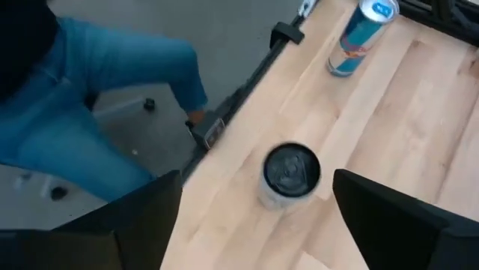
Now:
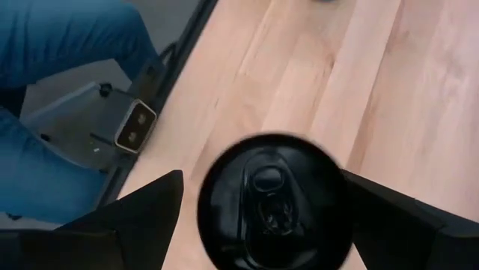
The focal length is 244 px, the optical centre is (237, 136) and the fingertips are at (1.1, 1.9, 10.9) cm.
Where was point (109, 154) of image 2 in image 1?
[192, 146]
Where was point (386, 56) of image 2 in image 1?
[373, 117]
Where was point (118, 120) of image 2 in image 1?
[209, 127]
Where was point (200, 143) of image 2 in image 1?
[246, 151]
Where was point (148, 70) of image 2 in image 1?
[226, 101]
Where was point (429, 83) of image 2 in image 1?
[399, 138]
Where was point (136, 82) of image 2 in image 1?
[220, 106]
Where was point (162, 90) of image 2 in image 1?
[227, 116]
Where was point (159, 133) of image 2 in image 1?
[222, 141]
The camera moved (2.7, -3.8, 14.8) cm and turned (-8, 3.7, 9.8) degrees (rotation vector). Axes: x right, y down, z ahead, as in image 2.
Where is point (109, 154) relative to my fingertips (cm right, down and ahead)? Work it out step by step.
In image 1: (192, 146)
Lens distortion: small
Corrected for the turn = (192, 146) rotated by (8, -3.7, -9.8) degrees = (175, 121)
Parallax in x = 175 − 109 = 66 px
Pixels from centre = 175 − 237 = -62 px
Depth = (focal length × move right − pixels from centre × move ahead) ÷ parallax = (244 × 2.7 − (-62) × 14.8) ÷ 66 = (658.8 − (-917.6)) ÷ 66 = 1576.4 ÷ 66 = 23.9 cm
Right of the camera = (x − centre x) × depth ÷ focal length = (109 − 237) × 23.9 ÷ 244 = -12.5 cm
Down from the camera = (y − centre y) × depth ÷ focal length = (154 − 136) × 23.9 ÷ 244 = 1.8 cm
Offset = (right, down, depth) − fingertips = (-12.5, 1.8, 23.9) − (1.1, 1.9, 10.9) = (-13.6, -0.1, 13.0) cm
Between the fingers? no
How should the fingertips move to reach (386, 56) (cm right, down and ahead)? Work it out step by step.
In image 1: (373, 117)
Lens distortion: small
Corrected for the turn = (373, 117) rotated by (8, -3.7, -9.8) degrees = (348, 62)
Parallax in x = 348 − 386 = -38 px
Pixels from centre = 348 − 237 = 111 px
Depth = (focal length × move right − pixels from centre × move ahead) ÷ parallax = (244 × 2.7 − 111 × 14.8) ÷ (-38) = (658.8 − 1642.8) ÷ (-38) = -984 ÷ (-38) = 25.9 cm
Right of the camera ≈ 16.1 cm
Down from the camera ≈ -8.5 cm
Offset = (right, down, depth) − fingertips = (16.1, -8.5, 25.9) − (1.1, 1.9, 10.9) = (15.0, -10.4, 15.0) cm
Between the fingers? no
